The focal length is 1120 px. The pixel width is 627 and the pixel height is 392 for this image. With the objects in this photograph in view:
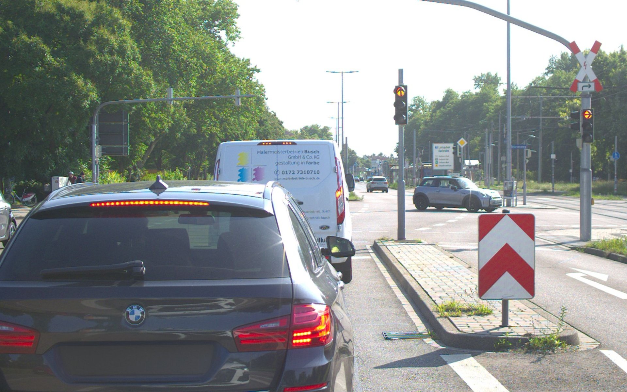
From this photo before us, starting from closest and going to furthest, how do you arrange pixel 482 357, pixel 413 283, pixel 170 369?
pixel 170 369 < pixel 482 357 < pixel 413 283

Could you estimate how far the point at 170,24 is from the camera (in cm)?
6624

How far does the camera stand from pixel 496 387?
26.2 ft

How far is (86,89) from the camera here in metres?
55.4

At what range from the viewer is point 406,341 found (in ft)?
33.6

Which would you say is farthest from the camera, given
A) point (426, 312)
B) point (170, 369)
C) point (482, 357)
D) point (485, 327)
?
point (426, 312)

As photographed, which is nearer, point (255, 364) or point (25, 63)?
point (255, 364)

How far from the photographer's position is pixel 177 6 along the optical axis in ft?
216

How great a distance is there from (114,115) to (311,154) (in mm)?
51138

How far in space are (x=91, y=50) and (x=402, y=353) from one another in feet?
164

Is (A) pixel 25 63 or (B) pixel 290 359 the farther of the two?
(A) pixel 25 63

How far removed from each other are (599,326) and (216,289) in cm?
717

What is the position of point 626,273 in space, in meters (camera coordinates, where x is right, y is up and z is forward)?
(5.01, -1.28, 17.80)

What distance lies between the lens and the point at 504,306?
1177 cm

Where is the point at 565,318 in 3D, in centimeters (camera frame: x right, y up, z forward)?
(261, -129, 1152)

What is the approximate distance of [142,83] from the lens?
193ft

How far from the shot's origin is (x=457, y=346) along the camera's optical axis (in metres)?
9.73

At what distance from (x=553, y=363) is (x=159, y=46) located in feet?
196

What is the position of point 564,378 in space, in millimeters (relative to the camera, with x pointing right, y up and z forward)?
(1937, -1420, 8569)

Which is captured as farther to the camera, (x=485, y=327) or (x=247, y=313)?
(x=485, y=327)

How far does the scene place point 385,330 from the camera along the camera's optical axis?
35.5 ft

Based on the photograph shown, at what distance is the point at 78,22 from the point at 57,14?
1.14m

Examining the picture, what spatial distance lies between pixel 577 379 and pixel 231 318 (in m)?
5.86
